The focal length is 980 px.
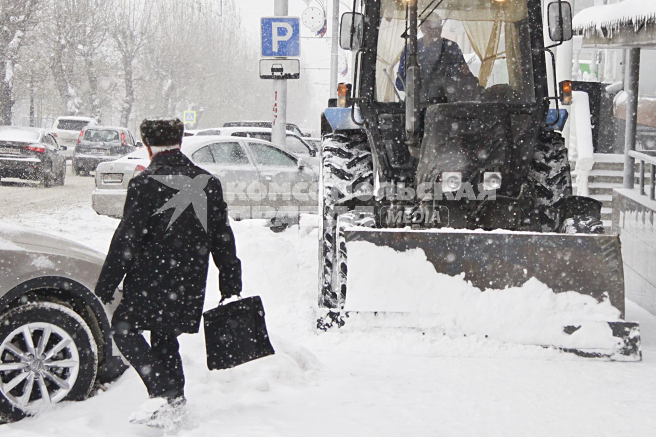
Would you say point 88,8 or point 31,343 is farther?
point 88,8

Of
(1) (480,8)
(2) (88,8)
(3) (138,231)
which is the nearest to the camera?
(3) (138,231)

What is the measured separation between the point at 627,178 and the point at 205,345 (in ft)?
21.1

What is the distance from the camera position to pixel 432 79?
26.6ft

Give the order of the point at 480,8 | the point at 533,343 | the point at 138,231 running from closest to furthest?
the point at 138,231
the point at 533,343
the point at 480,8

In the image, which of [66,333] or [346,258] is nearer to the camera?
[66,333]

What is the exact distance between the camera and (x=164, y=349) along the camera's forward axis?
5.07 metres

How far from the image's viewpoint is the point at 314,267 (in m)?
10.2

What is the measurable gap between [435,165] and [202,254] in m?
2.87

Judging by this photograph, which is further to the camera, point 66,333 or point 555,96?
point 555,96

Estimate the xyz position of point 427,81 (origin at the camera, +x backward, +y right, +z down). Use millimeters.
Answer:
(-8101, 823, -1128)

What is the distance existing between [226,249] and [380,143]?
3.34 meters

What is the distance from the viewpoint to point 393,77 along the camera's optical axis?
8.38 meters

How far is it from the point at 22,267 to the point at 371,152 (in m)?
3.88

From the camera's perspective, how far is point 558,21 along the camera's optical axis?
7626 mm

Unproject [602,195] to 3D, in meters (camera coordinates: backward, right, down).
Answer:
(-14.36, 4.00, -0.33)

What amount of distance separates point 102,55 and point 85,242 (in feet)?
155

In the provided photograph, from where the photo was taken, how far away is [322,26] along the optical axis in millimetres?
36185

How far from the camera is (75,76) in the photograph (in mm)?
54635

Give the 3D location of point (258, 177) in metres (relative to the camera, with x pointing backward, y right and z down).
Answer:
(-15.53, -1.09, -0.65)

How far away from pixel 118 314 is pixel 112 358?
75cm

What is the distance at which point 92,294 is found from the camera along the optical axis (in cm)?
554

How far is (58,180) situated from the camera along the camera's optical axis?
25.6 meters
